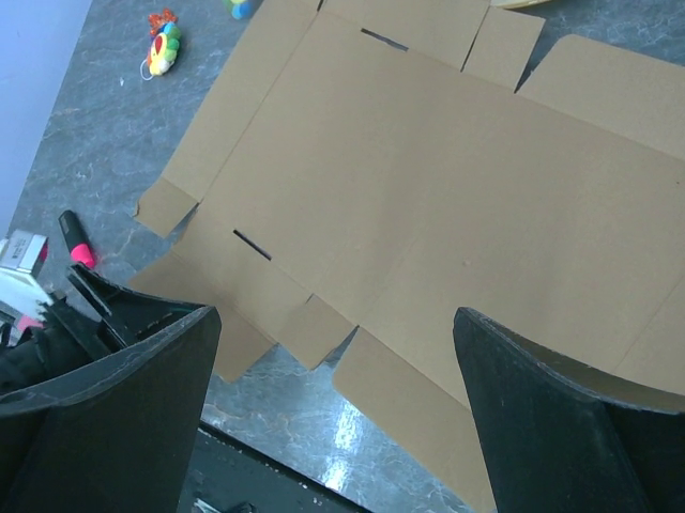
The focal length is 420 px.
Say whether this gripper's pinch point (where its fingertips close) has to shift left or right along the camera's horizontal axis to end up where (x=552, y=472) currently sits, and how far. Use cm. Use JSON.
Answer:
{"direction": "right", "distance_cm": 4.4}

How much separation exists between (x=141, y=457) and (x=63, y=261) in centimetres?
59.7

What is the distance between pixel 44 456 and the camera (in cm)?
6.2

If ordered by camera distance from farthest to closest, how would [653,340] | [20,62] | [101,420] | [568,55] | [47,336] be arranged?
1. [20,62]
2. [568,55]
3. [47,336]
4. [653,340]
5. [101,420]

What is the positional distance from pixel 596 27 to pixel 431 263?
0.811 feet

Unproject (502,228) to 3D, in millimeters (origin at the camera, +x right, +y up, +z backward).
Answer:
(138, 25, -355)

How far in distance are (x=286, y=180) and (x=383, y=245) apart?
137mm

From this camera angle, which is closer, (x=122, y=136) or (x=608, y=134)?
(x=608, y=134)

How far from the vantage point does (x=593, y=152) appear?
33.8 centimetres

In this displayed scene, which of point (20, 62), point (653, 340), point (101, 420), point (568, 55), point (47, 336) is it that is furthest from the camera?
point (20, 62)

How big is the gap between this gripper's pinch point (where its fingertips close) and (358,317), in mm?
245

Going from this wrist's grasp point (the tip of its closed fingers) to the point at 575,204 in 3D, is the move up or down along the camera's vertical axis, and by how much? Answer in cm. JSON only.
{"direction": "up", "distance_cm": 6.4}

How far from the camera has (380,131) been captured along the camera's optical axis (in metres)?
0.420

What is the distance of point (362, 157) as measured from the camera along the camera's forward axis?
42.3 cm

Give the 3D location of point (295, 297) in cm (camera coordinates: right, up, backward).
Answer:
(-4.5, -4.0, -42.0)

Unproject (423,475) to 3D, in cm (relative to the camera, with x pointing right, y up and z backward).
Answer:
(6.8, -17.9, -34.3)

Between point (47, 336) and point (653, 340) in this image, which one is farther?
point (47, 336)

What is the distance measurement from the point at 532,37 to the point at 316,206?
254 millimetres

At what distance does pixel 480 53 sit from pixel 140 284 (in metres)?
0.453

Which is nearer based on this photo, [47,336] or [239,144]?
[47,336]

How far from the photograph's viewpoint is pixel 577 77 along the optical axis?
0.355 metres

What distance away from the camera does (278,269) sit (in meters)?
0.435

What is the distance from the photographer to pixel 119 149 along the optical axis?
1.903ft

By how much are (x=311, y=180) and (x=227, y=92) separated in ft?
0.597

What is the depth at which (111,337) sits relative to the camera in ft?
1.076

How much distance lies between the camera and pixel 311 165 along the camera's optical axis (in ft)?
1.460

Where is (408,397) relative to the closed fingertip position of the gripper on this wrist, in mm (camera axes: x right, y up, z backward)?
(60, -99, -209)
